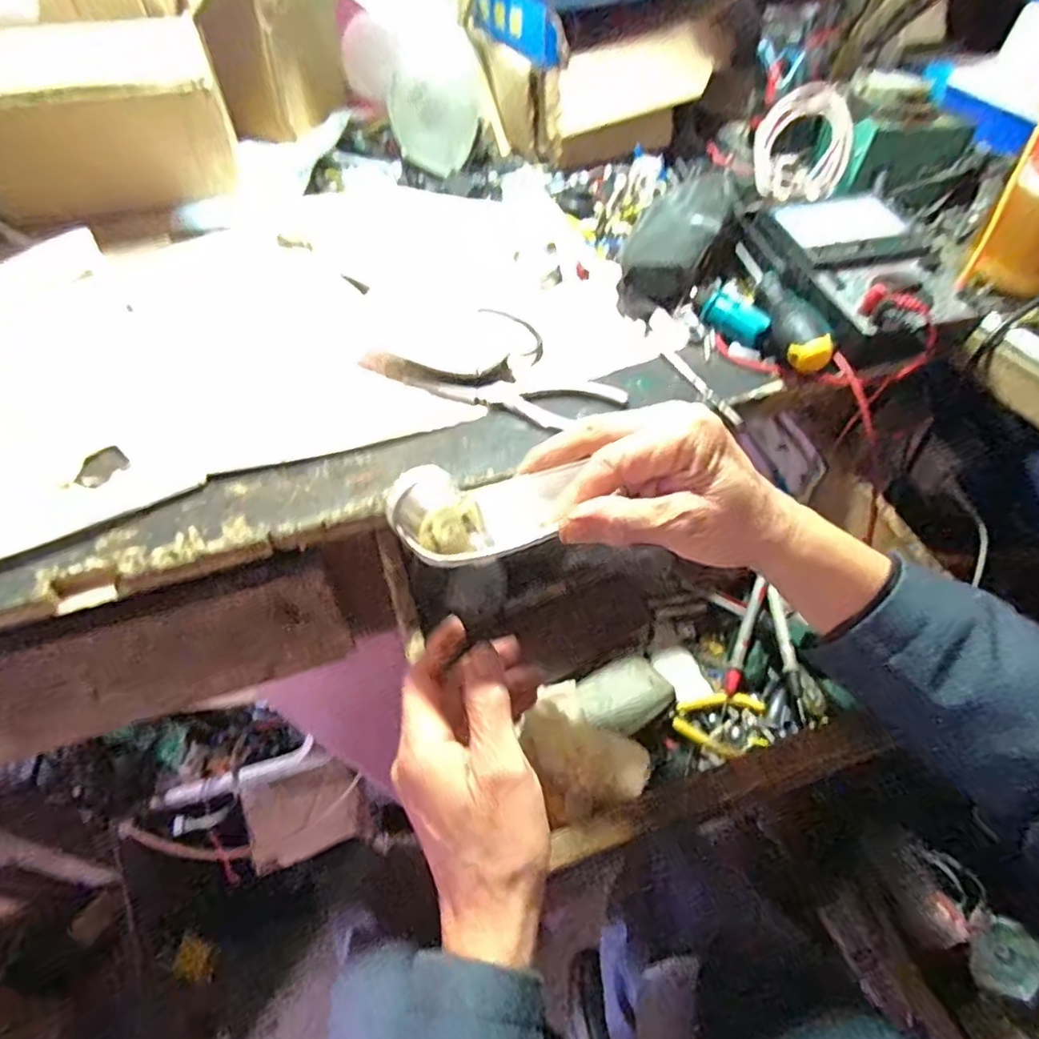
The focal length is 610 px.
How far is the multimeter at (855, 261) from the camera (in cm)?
48.2
